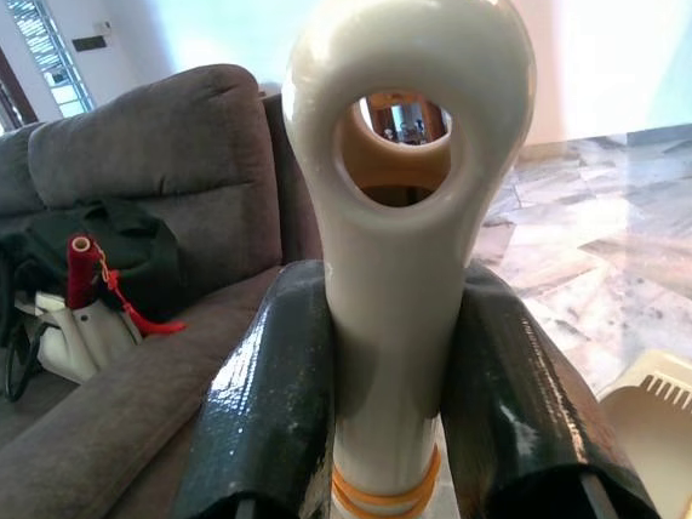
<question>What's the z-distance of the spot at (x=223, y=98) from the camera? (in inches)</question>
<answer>33.6 inches</answer>
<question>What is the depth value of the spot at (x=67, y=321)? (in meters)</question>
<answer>0.828 meters</answer>
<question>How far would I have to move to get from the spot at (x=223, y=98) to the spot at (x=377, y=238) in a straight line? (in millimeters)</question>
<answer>866 millimeters</answer>
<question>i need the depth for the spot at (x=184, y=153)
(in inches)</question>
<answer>34.2 inches</answer>
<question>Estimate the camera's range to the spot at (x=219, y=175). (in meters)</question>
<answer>0.867 meters</answer>
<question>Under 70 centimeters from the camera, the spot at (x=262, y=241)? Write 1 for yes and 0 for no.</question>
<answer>0</answer>
